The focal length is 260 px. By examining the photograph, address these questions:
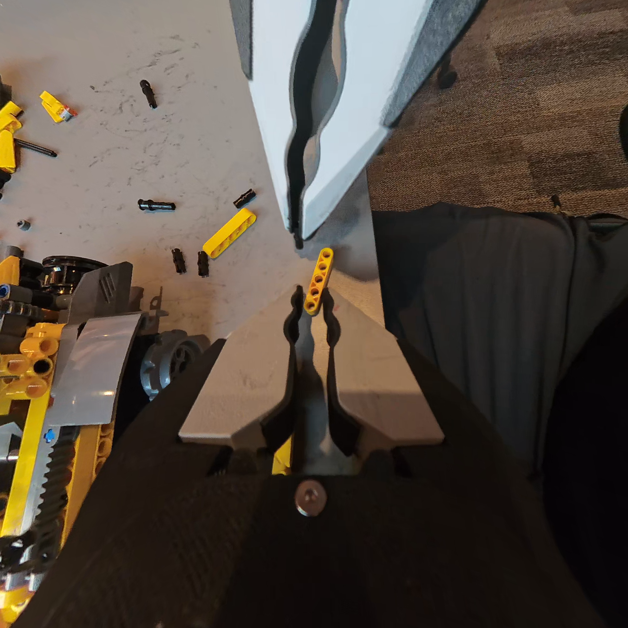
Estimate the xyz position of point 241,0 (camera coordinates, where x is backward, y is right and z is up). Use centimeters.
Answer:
(-9.5, -2.6, 11.3)

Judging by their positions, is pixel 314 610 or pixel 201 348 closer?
pixel 314 610

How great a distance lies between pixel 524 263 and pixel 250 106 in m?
0.26

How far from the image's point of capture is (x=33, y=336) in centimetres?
11.0

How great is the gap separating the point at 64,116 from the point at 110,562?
0.32 metres

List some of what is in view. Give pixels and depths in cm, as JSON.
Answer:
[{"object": "loose yellow beam", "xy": [231, 233], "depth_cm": 16.7}, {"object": "beige table", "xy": [136, 153], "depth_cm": 20.4}]

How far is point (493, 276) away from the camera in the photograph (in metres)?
0.24

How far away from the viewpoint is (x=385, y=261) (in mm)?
266

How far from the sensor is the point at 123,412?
12.8 cm

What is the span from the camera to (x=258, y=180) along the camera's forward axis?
18.3 cm

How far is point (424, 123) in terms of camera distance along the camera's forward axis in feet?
3.19

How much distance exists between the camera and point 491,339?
0.23 m

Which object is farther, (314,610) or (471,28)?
(471,28)

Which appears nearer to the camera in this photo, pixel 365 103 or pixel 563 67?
pixel 365 103

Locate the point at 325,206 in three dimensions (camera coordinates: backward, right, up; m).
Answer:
(-0.126, 0.005, 0.051)

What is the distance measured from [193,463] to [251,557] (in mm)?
24

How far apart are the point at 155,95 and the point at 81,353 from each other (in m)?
0.23

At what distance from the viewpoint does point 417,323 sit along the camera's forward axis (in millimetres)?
253
